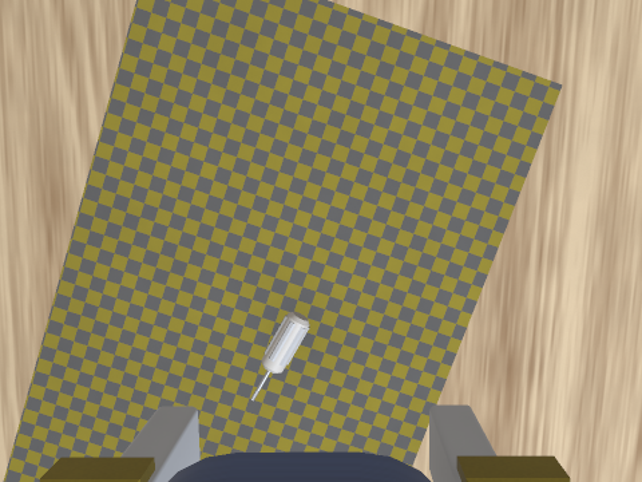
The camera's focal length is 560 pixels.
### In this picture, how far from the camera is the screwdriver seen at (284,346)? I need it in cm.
About 44.8 centimeters

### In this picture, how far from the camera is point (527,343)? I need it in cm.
About 46.5 centimeters

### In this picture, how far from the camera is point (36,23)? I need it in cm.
About 43.6 centimeters

